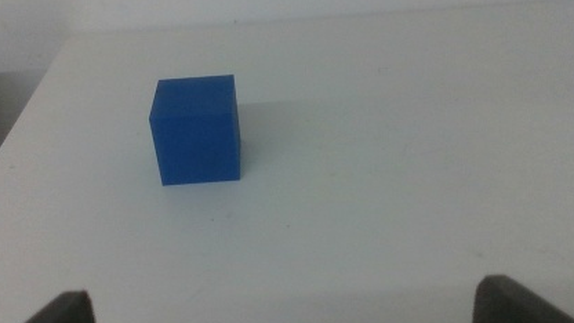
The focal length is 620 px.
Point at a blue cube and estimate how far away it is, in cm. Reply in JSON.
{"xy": [196, 129], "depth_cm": 37.2}
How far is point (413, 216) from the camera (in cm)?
35.7
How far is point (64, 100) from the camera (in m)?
0.51
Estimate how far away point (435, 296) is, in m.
0.30
